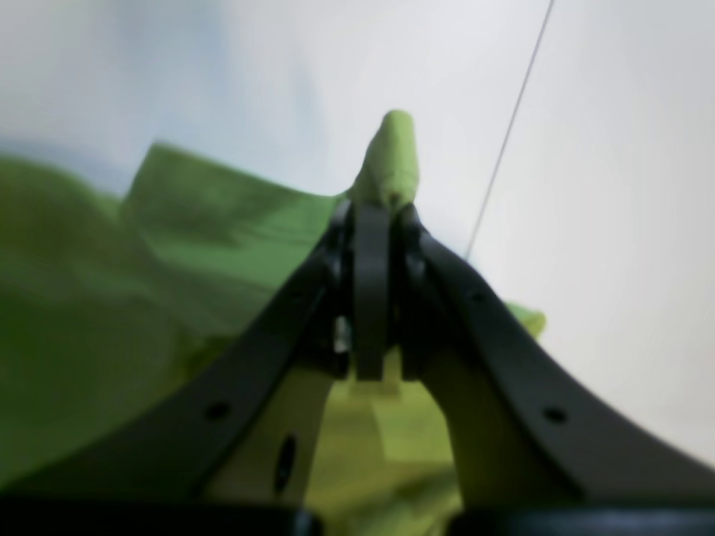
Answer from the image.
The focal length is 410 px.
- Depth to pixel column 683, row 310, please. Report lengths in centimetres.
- 22.2 centimetres
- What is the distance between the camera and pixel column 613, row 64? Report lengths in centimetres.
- 23.2 centimetres
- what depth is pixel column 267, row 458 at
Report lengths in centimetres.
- 6.3 centimetres
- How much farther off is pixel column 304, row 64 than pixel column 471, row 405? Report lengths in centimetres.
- 13.5 centimetres
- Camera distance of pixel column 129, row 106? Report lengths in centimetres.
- 19.1 centimetres
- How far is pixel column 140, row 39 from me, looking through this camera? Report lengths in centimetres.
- 19.4 centimetres
